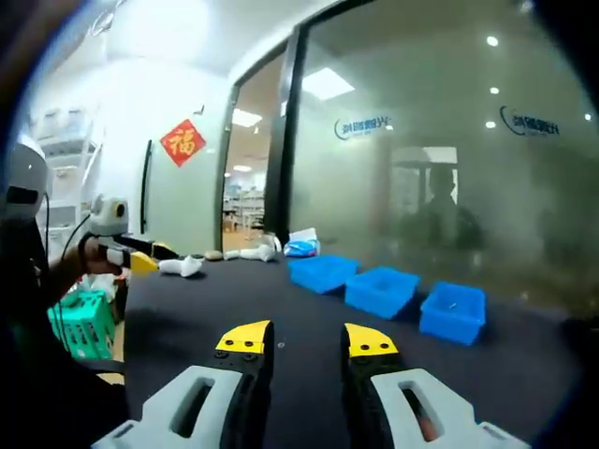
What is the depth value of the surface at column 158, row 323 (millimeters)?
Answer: 234 mm
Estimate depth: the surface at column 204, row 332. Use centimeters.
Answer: 25 cm
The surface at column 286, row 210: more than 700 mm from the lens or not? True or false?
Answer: True
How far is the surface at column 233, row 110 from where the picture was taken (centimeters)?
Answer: 160 cm
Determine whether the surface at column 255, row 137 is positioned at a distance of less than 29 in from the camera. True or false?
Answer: False
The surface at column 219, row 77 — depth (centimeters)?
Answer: 141 cm
